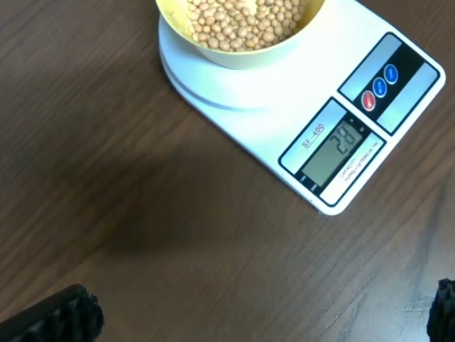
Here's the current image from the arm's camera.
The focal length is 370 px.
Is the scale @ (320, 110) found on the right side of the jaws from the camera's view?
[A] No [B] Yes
B
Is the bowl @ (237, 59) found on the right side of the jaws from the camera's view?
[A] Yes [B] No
B
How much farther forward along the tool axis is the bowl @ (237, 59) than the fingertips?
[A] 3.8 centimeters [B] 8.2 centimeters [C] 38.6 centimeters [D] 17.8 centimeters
D
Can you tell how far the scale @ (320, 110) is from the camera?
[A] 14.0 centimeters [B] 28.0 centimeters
B
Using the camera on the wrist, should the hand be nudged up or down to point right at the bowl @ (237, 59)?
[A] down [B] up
B
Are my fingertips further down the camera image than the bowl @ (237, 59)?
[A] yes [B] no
A
